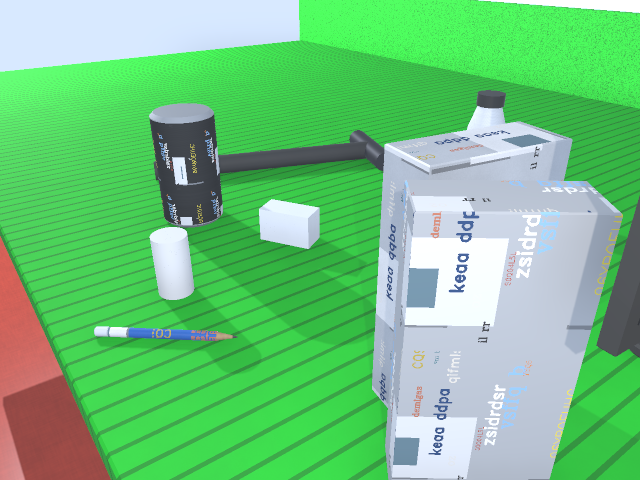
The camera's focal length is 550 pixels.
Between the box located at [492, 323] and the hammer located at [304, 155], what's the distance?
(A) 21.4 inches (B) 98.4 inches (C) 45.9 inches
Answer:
A
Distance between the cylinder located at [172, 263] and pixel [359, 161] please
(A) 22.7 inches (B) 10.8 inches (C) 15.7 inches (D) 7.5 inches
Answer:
C
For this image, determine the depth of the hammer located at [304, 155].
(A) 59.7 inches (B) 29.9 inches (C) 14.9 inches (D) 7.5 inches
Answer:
B
